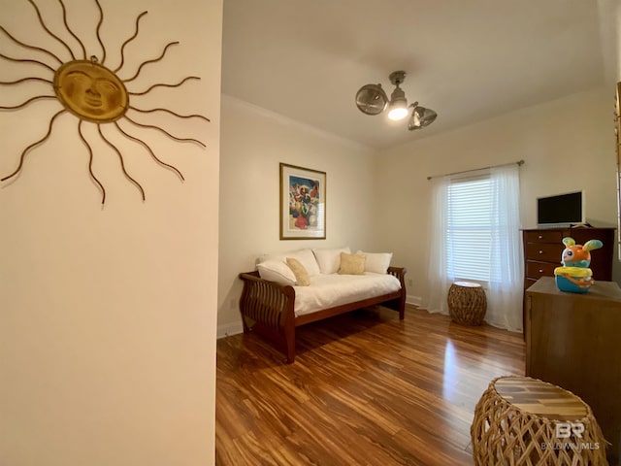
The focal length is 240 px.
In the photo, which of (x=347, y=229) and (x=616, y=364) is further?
(x=347, y=229)

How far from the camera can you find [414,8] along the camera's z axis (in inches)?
61.1

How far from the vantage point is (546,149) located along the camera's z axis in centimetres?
274

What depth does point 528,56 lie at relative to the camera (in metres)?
1.99

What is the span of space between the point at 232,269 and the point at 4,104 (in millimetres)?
2199

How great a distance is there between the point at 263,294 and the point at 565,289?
2243 millimetres

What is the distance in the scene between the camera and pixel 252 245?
9.59 ft

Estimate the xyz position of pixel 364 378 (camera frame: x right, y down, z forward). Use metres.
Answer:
(0.42, 1.14, 1.89)

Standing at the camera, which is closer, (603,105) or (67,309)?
(67,309)

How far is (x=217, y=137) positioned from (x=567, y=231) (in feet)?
9.82

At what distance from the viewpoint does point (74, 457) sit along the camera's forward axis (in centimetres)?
80

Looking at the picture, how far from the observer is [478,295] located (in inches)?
116

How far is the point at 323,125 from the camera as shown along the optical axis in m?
3.38

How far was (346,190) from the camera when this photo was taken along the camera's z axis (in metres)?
3.95

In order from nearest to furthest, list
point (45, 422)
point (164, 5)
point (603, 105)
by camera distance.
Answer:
point (45, 422), point (164, 5), point (603, 105)

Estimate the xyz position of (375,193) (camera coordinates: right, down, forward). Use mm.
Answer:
(1186, -722, 4398)

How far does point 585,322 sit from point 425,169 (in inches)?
117

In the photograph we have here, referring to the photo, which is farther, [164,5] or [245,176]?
[245,176]

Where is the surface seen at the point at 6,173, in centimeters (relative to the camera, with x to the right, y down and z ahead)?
(-90, -18, 71)

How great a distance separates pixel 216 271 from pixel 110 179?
509 mm

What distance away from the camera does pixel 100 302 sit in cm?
83

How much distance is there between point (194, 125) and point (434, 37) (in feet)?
6.24

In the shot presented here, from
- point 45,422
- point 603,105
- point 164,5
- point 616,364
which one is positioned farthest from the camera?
point 603,105
